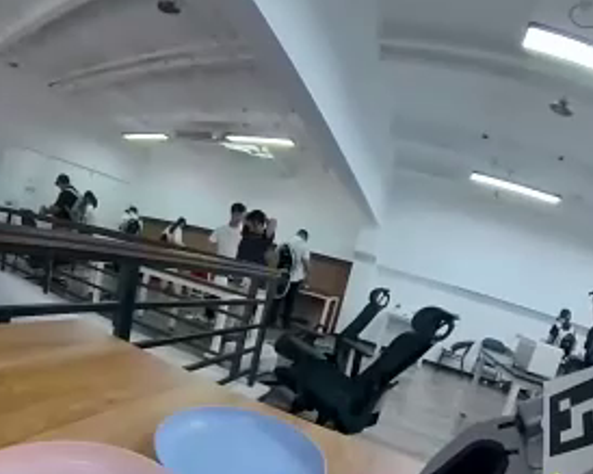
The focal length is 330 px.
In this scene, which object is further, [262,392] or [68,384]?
[262,392]

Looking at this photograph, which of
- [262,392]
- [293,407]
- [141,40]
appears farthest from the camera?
[141,40]

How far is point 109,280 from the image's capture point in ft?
10.438

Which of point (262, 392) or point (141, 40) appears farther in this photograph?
point (141, 40)

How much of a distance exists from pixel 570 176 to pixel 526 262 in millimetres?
1546

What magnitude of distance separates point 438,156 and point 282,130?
8.017ft

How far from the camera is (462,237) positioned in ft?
16.582

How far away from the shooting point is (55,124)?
17.198ft

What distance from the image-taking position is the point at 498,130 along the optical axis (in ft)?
12.120

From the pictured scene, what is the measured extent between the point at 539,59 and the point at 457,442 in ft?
11.349

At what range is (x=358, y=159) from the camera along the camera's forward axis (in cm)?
345.7

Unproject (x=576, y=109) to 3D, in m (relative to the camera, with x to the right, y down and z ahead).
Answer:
(2.729, -1.457, 2.706)

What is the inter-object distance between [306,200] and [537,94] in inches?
146.59

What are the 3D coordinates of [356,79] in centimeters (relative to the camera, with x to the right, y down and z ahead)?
(51.6, -144.8, 294.9)

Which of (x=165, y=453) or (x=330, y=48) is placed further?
(x=330, y=48)

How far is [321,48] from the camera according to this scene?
2.196 meters

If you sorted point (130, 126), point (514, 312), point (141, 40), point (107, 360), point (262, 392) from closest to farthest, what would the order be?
point (107, 360) → point (262, 392) → point (141, 40) → point (514, 312) → point (130, 126)

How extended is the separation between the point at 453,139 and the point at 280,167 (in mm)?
2853

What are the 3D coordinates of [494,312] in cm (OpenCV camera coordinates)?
(317.9, 108.1, 462.9)

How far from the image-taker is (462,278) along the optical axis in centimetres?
491.2

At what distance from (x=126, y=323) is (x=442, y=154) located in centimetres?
487.8

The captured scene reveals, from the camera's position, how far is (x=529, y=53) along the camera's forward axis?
243.5 cm

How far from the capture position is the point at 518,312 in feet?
14.734
